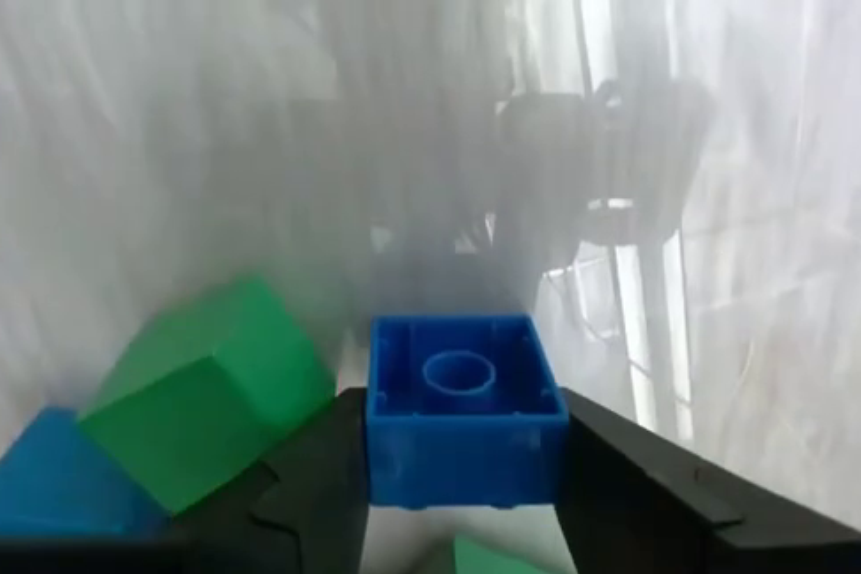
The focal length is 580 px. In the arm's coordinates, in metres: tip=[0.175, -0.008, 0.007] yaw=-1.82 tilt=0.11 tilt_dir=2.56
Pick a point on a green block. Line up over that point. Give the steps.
Green block: pixel (209, 411)
Spot straight below the gripper: (453, 418)
Error right in the picture ≈ -0.041 m
Error up in the picture ≈ 0.010 m
Picture right, in the arm's axes = (cos(yaw), sin(yaw)) = (cos(-1.82), sin(-1.82)) = (-0.247, -0.969)
Picture up, in the arm's axes = (-sin(yaw), cos(yaw)) = (0.969, -0.247)
Move = error right * picture right + error up * picture up = -0.041 * (-0.247, -0.969) + 0.010 * (0.969, -0.247) = (0.020, 0.037) m
Target = tip + move = (0.175, -0.008) + (0.020, 0.037) = (0.195, 0.029) m
Distance to move = sqrt(0.020^2 + 0.037^2) = 0.042 m
Lined up to begin with (within 0.02 m)? 0.042 >= 0.02, so no
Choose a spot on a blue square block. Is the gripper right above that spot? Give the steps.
Blue square block: pixel (465, 408)
Spot straight below the gripper: (453, 418)
Error right in the picture ≈ 0.000 m
Error up in the picture ≈ 0.010 m
Picture right, in the arm's axes = (cos(yaw), sin(yaw)) = (cos(-1.82), sin(-1.82)) = (-0.247, -0.969)
Picture up, in the arm's axes = (-sin(yaw), cos(yaw)) = (0.969, -0.247)
Move = error right * picture right + error up * picture up = 0.000 * (-0.247, -0.969) + 0.010 * (0.969, -0.247) = (0.010, -0.002) m
Target = tip + move = (0.175, -0.008) + (0.010, -0.002) = (0.185, -0.010) m
Distance to move = sqrt(0.010^2 + (-0.002)^2) = 0.010 m
Lined up (within 0.02 m)? 0.010 < 0.02, so yes
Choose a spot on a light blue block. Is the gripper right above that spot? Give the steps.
Light blue block: pixel (41, 479)
Spot straight below the gripper: (453, 418)
Error right in the picture ≈ -0.079 m
Error up in the picture ≈ -0.011 m
Picture right, in the arm's axes = (cos(yaw), sin(yaw)) = (cos(-1.82), sin(-1.82)) = (-0.247, -0.969)
Picture up, in the arm's axes = (-sin(yaw), cos(yaw)) = (0.969, -0.247)
Move = error right * picture right + error up * picture up = -0.079 * (-0.247, -0.969) + (-0.011) * (0.969, -0.247) = (0.009, 0.079) m
Target = tip + move = (0.175, -0.008) + (0.009, 0.079) = (0.184, 0.071) m
Distance to move = sqrt(0.009^2 + 0.079^2) = 0.080 m
Lined up (within 0.02 m)? 0.080 >= 0.02, so no
